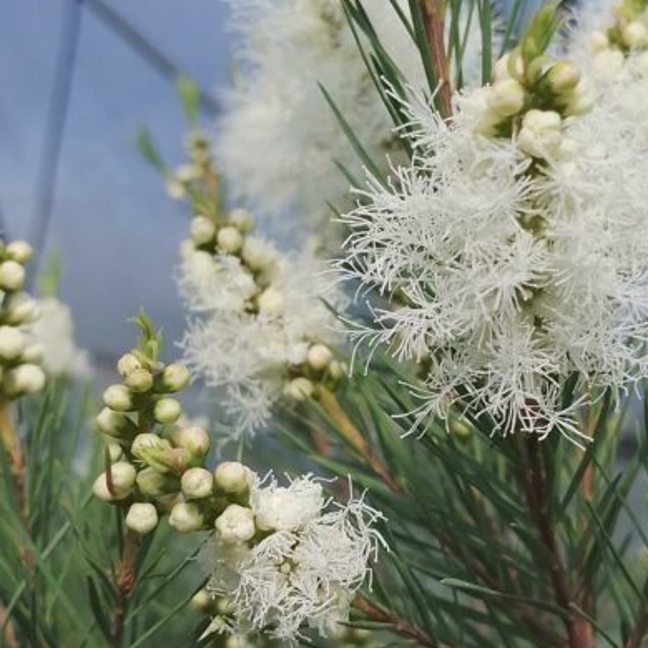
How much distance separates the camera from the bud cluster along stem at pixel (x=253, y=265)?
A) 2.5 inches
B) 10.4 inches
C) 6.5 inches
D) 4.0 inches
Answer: C
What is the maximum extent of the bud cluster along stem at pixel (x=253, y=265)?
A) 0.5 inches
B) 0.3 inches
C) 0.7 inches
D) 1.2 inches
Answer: D
